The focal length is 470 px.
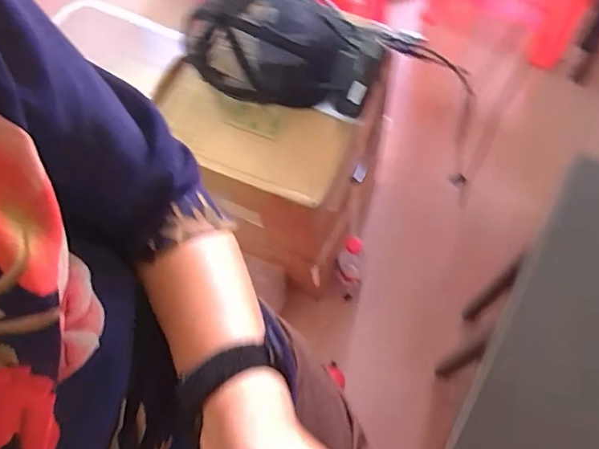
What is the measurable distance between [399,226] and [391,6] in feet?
2.14

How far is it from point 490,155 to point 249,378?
3.147 ft

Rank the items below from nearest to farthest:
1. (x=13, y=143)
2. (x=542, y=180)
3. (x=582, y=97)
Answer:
(x=13, y=143)
(x=542, y=180)
(x=582, y=97)

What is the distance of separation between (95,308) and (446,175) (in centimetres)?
96.2

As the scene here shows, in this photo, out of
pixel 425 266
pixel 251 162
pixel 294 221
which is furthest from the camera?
pixel 425 266

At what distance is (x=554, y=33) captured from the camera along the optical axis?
1.12 meters

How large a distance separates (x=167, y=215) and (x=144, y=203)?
18mm

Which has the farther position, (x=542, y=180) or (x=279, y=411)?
(x=542, y=180)

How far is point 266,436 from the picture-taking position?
198 mm

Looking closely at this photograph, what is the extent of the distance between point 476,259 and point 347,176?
524 millimetres

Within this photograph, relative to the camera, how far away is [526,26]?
115.8 cm

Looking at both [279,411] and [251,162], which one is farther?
[251,162]

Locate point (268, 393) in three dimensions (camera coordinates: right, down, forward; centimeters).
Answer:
(-1.4, 7.9, 21.6)

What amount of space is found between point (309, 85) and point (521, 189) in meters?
0.58

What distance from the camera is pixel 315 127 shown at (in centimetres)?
70.9

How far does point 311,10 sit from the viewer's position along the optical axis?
27.23 inches

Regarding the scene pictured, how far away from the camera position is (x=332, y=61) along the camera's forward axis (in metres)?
0.69

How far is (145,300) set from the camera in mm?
302

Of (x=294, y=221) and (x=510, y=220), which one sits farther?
(x=510, y=220)

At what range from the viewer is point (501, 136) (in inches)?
40.24

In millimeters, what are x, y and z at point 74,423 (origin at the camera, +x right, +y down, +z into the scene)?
(-122, 109, 254)

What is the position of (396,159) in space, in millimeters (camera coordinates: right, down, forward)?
(239, -157, 1161)

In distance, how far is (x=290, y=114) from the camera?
717mm
